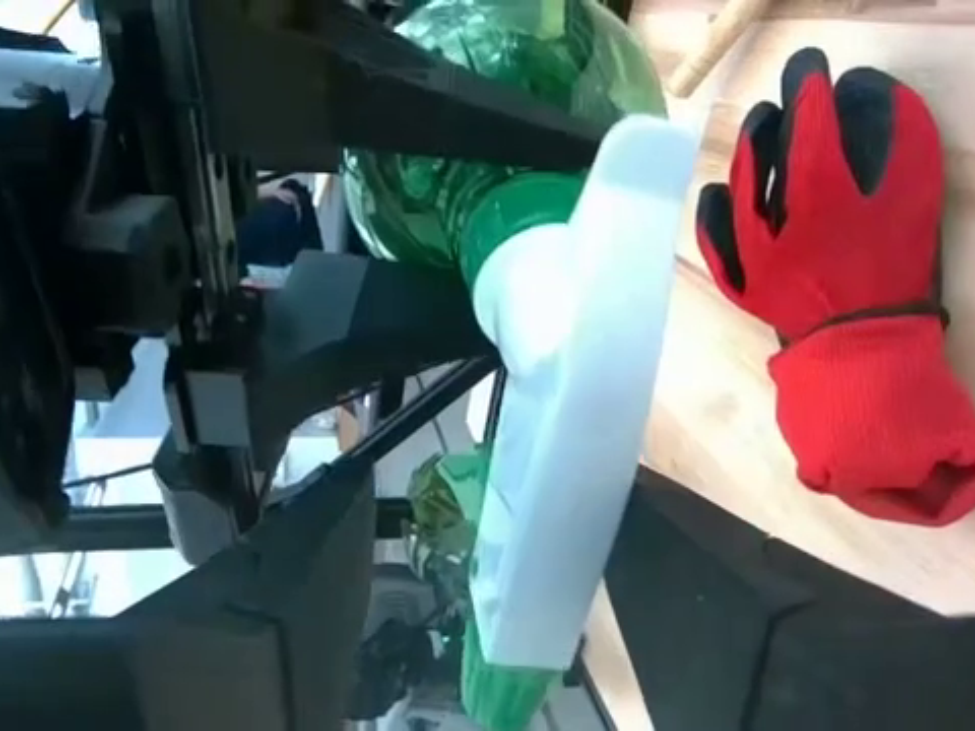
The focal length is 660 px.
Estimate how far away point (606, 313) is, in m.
0.083
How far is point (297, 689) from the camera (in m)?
0.062
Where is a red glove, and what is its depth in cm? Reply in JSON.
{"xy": [819, 242], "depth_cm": 25.6}
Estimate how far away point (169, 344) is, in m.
0.136
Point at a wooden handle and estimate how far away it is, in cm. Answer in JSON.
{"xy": [701, 57], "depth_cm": 37.1}
